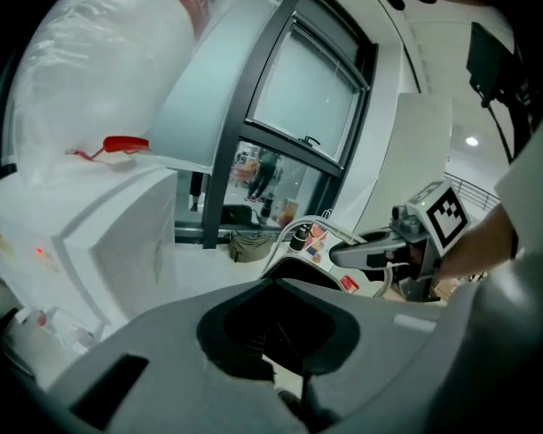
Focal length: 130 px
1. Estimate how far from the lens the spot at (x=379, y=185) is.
Depth: 789 millimeters.
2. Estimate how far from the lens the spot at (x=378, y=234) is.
Depth: 177 millimeters.
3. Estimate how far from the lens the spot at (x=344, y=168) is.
Depth: 1003 millimeters.
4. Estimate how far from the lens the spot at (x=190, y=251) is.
Depth: 646 millimeters.
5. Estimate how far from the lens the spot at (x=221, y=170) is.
Depth: 578 millimeters.
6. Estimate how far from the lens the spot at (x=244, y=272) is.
Depth: 660 millimeters.
